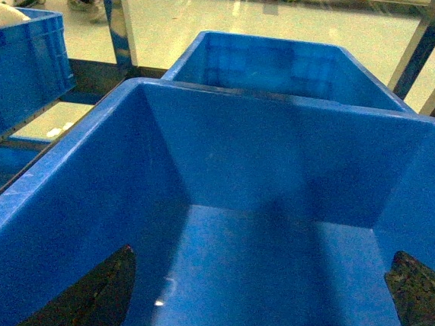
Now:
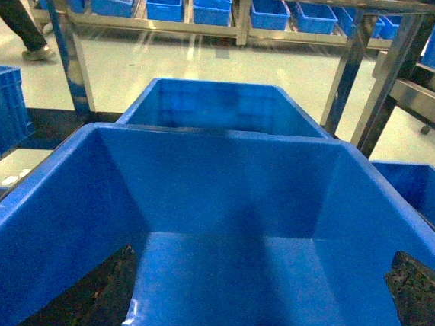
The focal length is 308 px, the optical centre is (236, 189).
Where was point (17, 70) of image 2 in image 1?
[59, 16]
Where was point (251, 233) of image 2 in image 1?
[302, 216]
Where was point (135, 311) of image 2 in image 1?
[173, 293]
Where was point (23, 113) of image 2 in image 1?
[65, 63]
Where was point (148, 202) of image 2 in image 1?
[190, 173]
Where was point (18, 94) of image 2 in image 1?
[60, 43]
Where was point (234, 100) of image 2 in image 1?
[288, 60]
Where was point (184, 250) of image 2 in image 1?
[227, 228]
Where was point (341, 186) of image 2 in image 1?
[424, 173]
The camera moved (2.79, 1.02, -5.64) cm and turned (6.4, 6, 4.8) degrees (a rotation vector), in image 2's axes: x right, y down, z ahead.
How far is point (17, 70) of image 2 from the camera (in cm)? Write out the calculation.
Same point in image 1: (59, 16)
Lens distortion: small
Corrected for the turn = (59, 16) rotated by (-6.4, -6, -4.8) degrees = (11, 65)
Parallax in x = 11 − 17 = -6 px, too small to triangulate
Estimated depth ≈ 71.8 cm
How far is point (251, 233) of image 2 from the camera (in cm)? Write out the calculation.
Same point in image 1: (302, 216)
Lens distortion: small
Corrected for the turn = (302, 216) rotated by (-6.4, -6, -4.8) degrees = (273, 246)
Parallax in x = 273 − 251 = 22 px
Pixels from centre = 273 − 236 = 37 px
Depth = (focal length × move right − pixels from centre × move ahead) / parallax = (308 × 2.79 − 37 × (-5.64)) / 22 = (859.32 − (-208.68)) / 22 = 1068 / 22 = 48.5 cm
